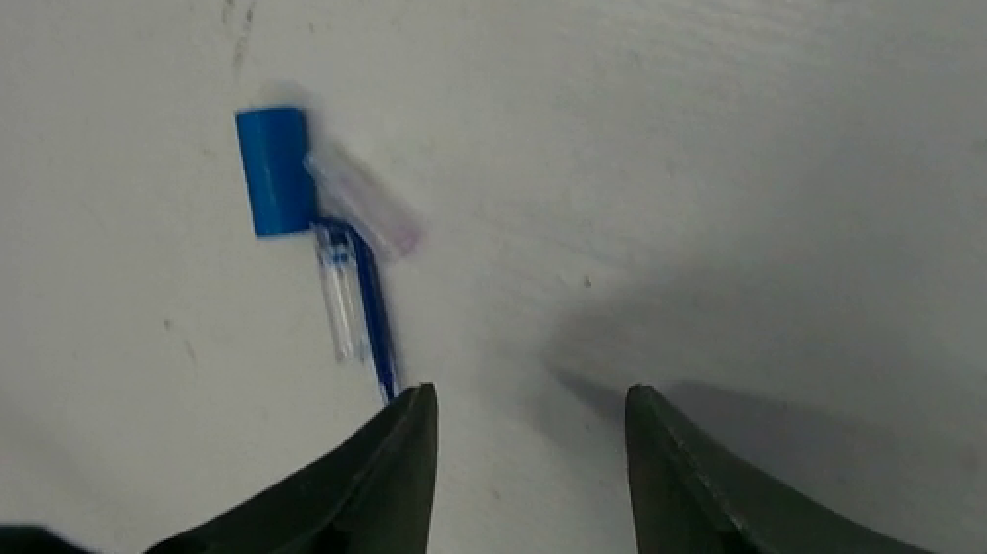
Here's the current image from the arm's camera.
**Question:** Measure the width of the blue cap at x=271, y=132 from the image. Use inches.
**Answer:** 0.5

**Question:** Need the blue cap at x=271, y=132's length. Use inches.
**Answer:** 1.1

